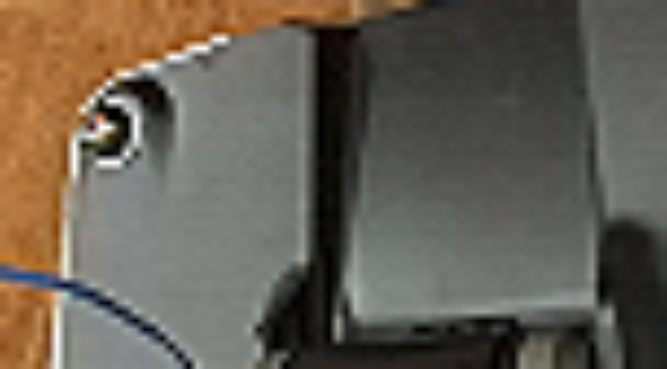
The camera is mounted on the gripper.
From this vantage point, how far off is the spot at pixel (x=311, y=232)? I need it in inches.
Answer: 20.5 inches
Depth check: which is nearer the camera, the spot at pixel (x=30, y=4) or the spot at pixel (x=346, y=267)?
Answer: The spot at pixel (x=346, y=267)
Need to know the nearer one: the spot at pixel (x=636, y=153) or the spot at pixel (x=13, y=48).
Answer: The spot at pixel (x=636, y=153)
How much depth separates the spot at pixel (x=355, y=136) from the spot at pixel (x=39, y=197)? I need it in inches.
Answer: 20.3 inches
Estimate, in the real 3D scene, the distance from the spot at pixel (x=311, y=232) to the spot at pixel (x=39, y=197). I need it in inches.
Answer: 25.4 inches
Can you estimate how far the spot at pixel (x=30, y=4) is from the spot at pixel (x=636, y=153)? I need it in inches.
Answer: 36.8 inches
